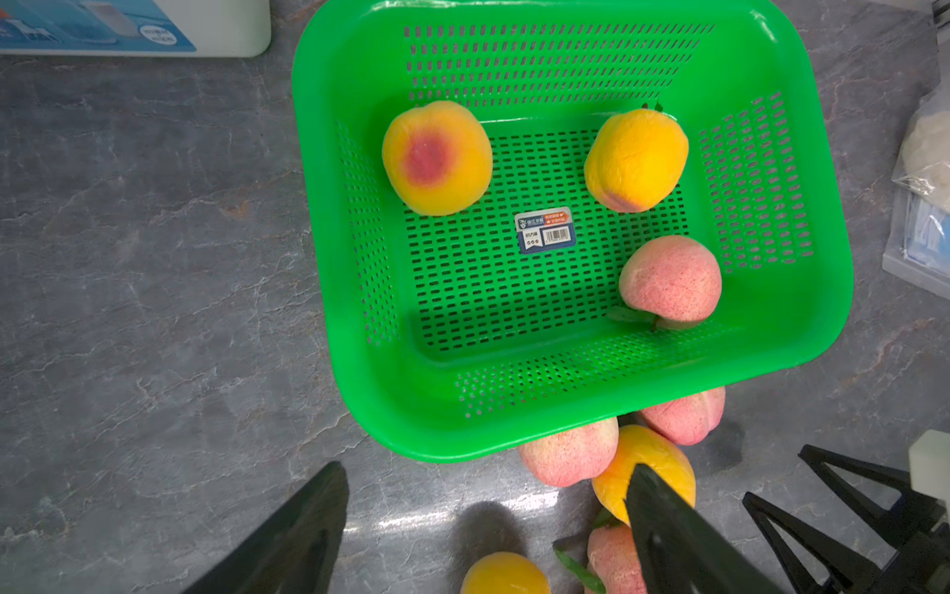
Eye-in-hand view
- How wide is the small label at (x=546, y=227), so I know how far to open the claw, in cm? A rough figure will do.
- It measures about 3 centimeters.
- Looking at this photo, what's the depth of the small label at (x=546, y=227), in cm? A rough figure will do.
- Somewhere near 30 centimeters.
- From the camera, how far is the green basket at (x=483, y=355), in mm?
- Its depth is about 283 millimeters.
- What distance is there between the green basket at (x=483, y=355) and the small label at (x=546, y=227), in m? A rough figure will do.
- I get 0.12 meters.
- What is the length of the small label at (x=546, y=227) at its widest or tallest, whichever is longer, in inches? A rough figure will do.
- Approximately 2 inches.
